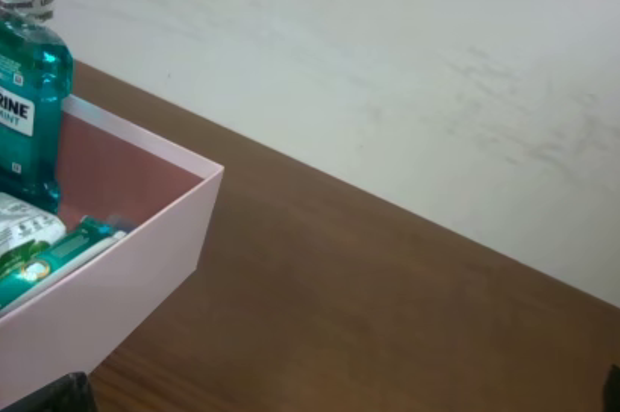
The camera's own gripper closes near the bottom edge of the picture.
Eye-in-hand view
- Camera frame question: should the TCP go up or down to point at the teal bottle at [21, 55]?
- Should be up.
- How much more must the gripper move forward for its fingers to be level with the teal bottle?
- Still 23.6 centimetres.
- Need the left-right offset of the teal bottle wrt the fingertips.
- 18.9 centimetres to the left, approximately.
